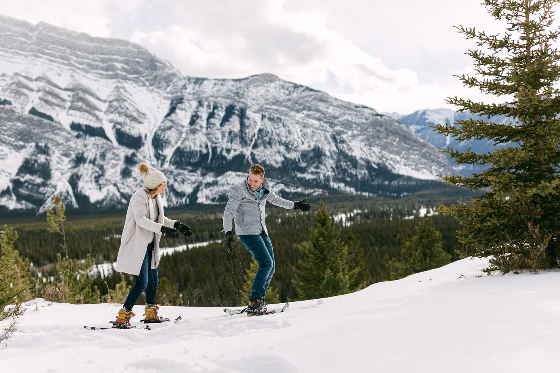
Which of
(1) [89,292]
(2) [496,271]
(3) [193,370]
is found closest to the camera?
(3) [193,370]

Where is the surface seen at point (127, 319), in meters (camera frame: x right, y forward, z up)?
(-2.50, 5.54, -2.18)

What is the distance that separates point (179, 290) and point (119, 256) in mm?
60633

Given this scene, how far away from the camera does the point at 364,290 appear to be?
754 cm

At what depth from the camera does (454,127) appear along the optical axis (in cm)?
800

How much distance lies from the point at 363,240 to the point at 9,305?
72756 millimetres

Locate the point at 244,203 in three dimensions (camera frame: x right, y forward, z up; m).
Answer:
(-0.64, 6.07, -0.30)

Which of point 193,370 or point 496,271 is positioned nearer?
point 193,370

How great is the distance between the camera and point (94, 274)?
224ft

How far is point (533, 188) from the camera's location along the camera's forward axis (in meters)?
6.26

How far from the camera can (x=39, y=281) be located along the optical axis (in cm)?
1269

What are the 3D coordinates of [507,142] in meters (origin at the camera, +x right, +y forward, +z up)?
(5.51, 8.18, 1.06)

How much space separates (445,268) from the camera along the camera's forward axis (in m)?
8.88

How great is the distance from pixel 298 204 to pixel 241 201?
1.56 meters

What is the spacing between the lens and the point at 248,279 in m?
26.8

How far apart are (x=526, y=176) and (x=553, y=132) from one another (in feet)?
3.31

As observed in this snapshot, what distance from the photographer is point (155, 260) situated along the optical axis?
229 inches

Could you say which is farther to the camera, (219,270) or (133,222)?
(219,270)

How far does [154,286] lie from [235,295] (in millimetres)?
36085

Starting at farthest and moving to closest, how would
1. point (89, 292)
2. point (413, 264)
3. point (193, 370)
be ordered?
1. point (413, 264)
2. point (89, 292)
3. point (193, 370)

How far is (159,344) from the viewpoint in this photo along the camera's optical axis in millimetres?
4434

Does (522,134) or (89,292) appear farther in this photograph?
(89,292)

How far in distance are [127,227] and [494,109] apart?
8.44 m
